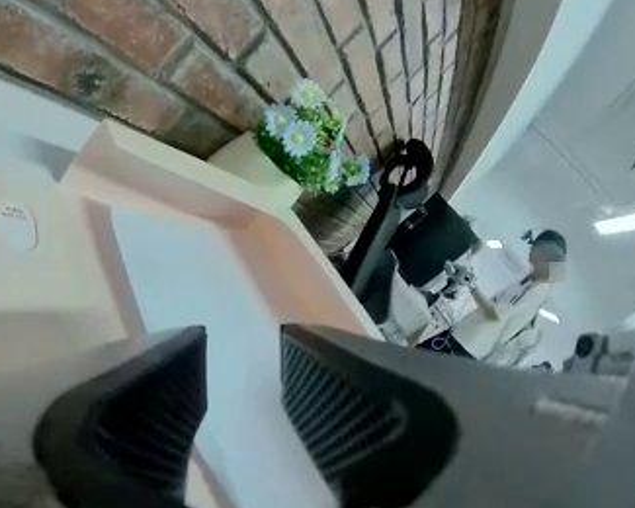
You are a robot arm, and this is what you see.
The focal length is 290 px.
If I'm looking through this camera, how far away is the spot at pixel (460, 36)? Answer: 53.2 centimeters
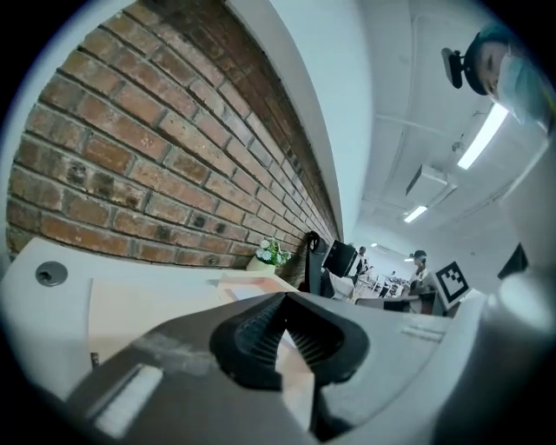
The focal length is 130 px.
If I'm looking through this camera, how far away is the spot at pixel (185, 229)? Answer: 31.3 centimeters
